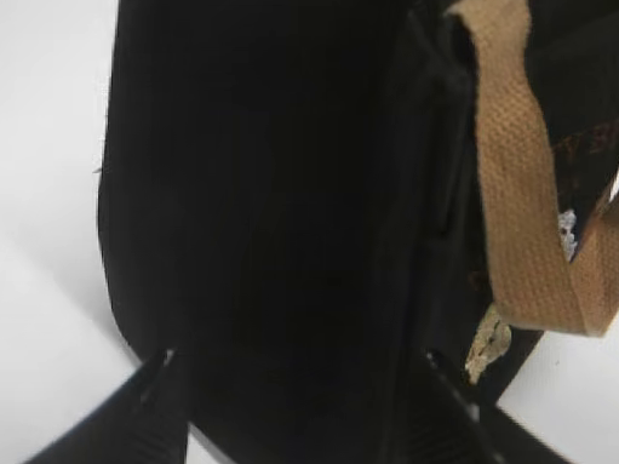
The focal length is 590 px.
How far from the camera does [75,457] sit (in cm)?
7.7

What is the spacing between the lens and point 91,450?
7.9 cm

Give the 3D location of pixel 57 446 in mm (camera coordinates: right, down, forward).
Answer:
(-34, 29, 80)

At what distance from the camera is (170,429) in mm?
102

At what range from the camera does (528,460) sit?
80 mm

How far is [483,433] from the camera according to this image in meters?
0.09

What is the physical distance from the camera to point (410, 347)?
0.17 m

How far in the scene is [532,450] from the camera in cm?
8.3

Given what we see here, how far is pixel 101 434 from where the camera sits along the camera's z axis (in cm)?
8.3

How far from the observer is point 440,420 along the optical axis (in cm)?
9.7
